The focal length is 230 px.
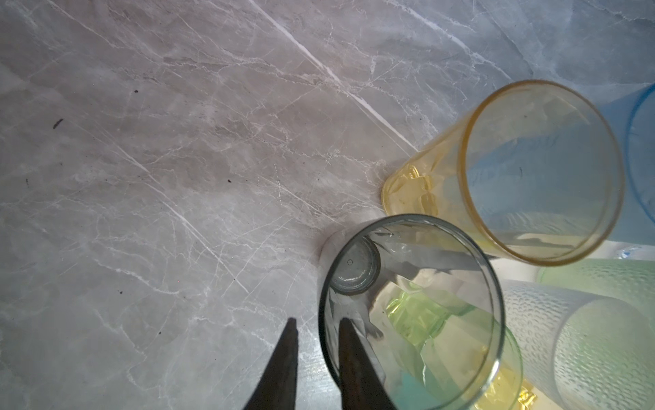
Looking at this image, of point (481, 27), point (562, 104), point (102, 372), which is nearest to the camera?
point (562, 104)

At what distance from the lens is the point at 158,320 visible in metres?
0.220

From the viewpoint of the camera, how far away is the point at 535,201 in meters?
0.142

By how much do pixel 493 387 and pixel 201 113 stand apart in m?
0.336

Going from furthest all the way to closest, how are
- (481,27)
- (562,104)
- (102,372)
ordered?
(481,27) > (102,372) > (562,104)

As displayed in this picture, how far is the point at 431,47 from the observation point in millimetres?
263

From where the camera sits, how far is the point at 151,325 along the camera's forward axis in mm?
219

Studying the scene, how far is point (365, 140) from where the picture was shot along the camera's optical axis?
24.8 cm

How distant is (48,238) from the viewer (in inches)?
8.58

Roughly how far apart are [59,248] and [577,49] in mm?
600

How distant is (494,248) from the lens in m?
0.106

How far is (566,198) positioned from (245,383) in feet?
0.925

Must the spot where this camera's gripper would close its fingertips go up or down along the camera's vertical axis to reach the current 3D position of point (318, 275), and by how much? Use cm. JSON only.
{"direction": "down", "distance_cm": 2.0}

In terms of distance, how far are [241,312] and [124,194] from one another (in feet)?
0.517

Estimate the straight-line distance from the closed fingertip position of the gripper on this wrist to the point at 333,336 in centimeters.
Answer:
1.1

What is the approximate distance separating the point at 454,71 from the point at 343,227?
210mm

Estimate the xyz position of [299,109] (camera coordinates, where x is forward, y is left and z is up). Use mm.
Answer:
(245, 22, 90)

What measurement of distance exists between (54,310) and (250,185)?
0.684 feet

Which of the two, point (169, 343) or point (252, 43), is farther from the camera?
point (252, 43)

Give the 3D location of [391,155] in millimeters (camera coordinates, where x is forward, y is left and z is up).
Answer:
(249, -78, 46)

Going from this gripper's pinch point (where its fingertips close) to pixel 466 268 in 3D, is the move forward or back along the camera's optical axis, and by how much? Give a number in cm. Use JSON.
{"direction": "forward", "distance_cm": 1.8}

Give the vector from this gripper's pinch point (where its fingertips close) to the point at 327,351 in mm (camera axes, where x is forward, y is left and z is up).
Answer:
(1, -4, -7)

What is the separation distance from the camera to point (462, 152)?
10.6cm

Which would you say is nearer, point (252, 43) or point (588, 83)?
point (252, 43)

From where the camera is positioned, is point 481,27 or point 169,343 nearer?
point 169,343

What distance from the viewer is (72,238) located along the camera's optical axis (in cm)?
22.0

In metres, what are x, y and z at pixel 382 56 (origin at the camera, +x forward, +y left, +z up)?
(0.257, -0.071, 0.150)
